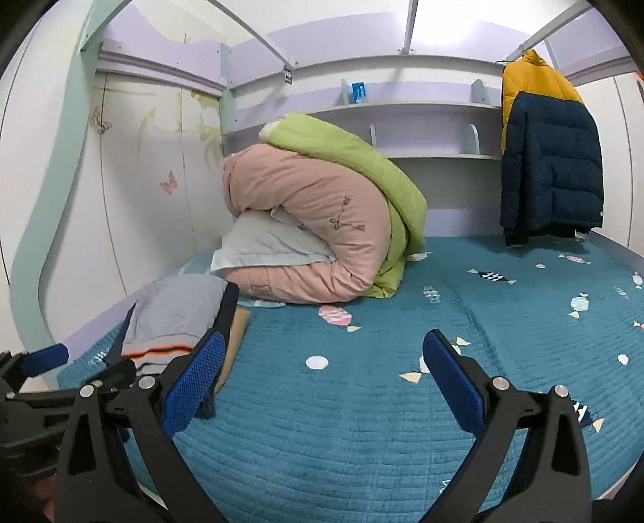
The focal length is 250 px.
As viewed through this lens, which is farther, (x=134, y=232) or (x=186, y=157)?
(x=186, y=157)

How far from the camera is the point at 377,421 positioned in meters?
0.300

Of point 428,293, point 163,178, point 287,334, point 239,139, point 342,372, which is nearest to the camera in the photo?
point 342,372

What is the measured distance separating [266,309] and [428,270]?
1.748ft

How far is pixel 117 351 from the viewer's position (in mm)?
335

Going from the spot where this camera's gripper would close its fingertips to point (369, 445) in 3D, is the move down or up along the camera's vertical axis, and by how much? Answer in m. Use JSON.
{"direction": "down", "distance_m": 0.208}

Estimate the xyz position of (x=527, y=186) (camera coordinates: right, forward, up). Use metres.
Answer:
(0.731, 0.622, 0.274)

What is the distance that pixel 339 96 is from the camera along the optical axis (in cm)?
96.7

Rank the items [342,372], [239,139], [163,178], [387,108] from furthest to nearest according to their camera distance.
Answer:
[239,139] → [387,108] → [163,178] → [342,372]

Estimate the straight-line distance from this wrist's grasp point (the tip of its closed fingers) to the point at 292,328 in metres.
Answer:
0.450

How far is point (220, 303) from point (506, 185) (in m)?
0.982

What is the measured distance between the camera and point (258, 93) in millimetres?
1050

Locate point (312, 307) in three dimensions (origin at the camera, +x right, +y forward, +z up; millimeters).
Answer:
(-25, 638, -117)

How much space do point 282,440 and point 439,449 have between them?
0.712 feet

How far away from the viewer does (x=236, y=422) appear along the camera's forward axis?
12.15 inches

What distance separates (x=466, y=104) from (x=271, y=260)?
987 mm

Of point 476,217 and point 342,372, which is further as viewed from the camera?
point 476,217

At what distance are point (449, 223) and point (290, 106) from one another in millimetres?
954

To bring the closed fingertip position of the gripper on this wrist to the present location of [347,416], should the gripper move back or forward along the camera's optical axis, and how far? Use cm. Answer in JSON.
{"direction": "forward", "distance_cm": 18.6}

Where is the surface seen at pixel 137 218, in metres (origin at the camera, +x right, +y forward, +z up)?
(-0.618, 0.650, 0.150)

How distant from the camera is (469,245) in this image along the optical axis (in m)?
0.936

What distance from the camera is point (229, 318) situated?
1.534 feet

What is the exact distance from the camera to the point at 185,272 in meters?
0.750

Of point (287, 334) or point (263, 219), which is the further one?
point (263, 219)

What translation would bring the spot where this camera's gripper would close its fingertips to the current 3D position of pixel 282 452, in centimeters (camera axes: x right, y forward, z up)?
(-5.5, 13.0, -21.9)

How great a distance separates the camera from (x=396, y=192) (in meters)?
0.673

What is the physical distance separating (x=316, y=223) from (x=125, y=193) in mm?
635
